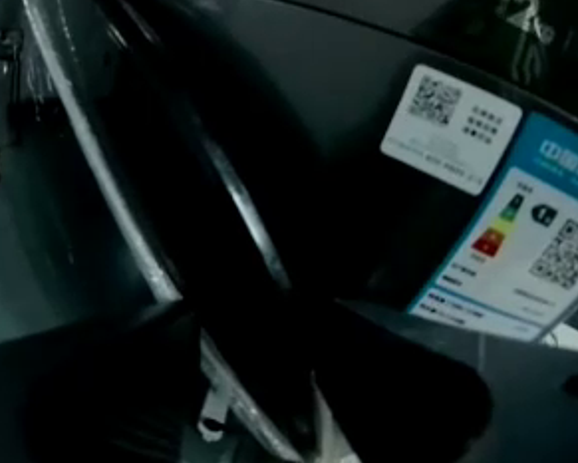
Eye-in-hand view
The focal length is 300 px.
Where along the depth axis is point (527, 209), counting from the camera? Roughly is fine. About 9 centimetres from the camera.
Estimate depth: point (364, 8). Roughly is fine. 8 centimetres, roughly.
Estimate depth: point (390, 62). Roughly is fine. About 9 centimetres.
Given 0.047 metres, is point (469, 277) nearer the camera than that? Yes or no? no
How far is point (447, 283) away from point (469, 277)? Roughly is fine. They're about 1 centimetre apart.
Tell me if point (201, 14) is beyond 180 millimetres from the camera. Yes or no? no
